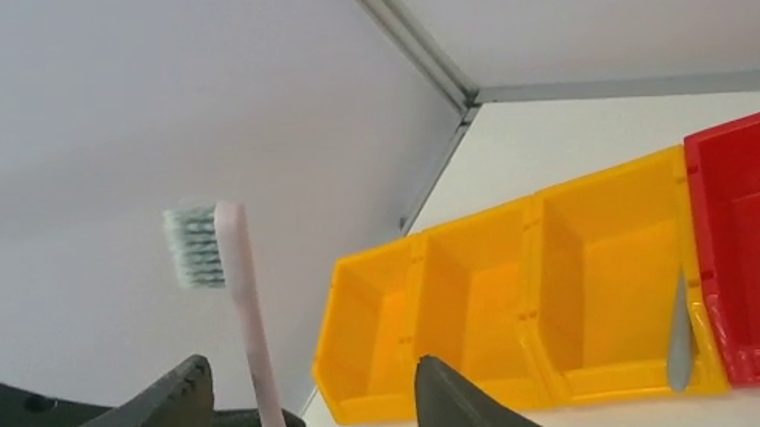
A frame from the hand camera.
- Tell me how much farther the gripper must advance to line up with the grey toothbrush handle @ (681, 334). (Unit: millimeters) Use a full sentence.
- Projected onto the approach axis, the distance from the fingertips to the grey toothbrush handle @ (681, 334) comes to 161 millimeters.
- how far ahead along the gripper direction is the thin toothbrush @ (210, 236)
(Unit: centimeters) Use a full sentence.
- Depth-wise, along the approach, the thin toothbrush @ (210, 236) lies in front of the fingers by 1.0 centimeters.
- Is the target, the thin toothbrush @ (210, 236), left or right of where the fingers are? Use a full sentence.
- In the photo, the thin toothbrush @ (210, 236) is found to the left of the gripper.
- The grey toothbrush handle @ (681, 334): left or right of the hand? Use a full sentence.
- Measured against the claw, the grey toothbrush handle @ (681, 334) lies right.
